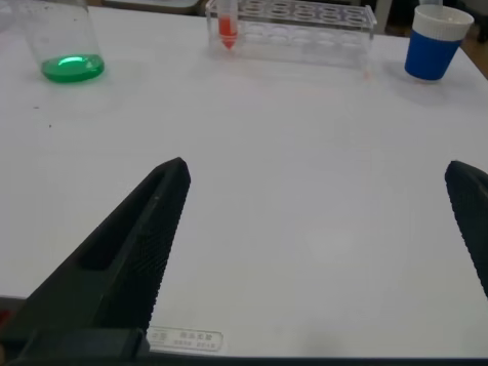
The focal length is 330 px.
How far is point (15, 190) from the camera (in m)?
0.290
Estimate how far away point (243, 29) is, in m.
0.510
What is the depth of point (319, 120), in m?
0.409
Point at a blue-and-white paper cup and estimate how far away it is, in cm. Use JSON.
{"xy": [442, 23], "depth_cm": 42.9}
